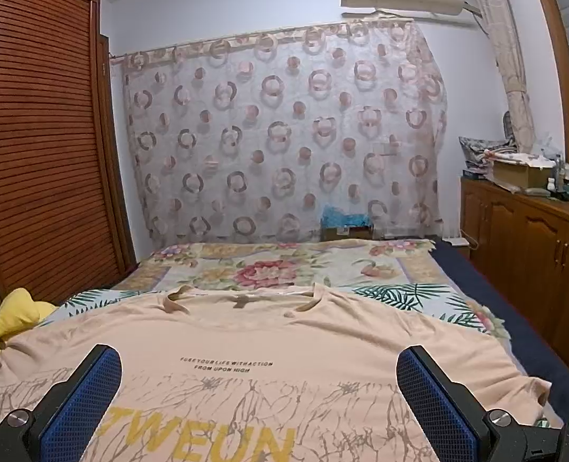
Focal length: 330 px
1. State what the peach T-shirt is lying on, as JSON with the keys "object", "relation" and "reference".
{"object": "peach T-shirt", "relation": "on", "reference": "bed"}
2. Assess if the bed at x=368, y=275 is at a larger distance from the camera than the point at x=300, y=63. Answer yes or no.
No.
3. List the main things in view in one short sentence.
In view are a T-shirt, a bed with floral and leaf-print covers, a patterned curtain, a wooden cabinet, a slatted wooden door, a yellow item, a box with blue plastic on it and two gripper fingers.
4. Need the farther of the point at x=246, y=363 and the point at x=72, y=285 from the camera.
point at x=72, y=285
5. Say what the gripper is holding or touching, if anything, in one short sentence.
The gripper's two fingers are open and hold nothing.
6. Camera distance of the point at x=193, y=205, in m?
2.20
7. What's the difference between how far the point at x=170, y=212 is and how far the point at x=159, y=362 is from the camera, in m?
1.89
